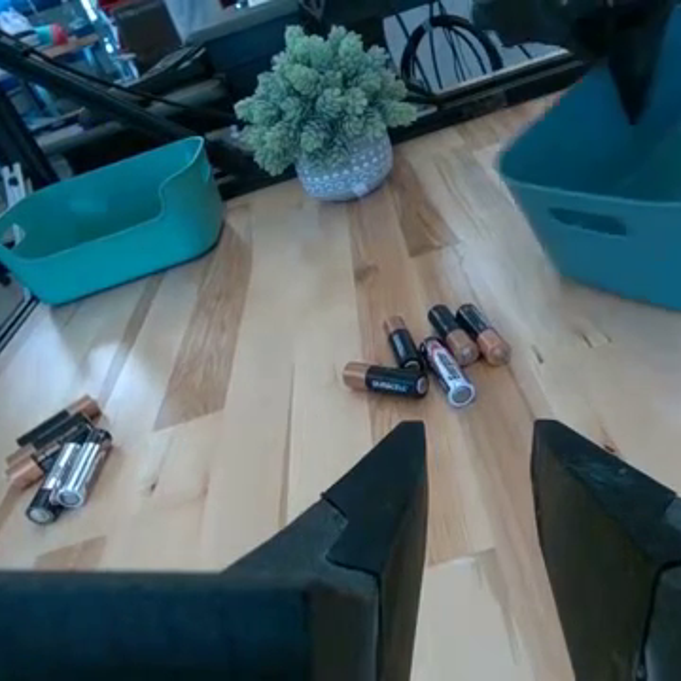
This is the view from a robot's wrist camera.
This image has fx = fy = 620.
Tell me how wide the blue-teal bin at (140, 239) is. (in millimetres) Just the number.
197

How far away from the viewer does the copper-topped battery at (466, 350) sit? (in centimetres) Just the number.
33

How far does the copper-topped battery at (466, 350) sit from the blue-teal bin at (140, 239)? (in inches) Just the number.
14

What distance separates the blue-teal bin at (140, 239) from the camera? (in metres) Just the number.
0.55

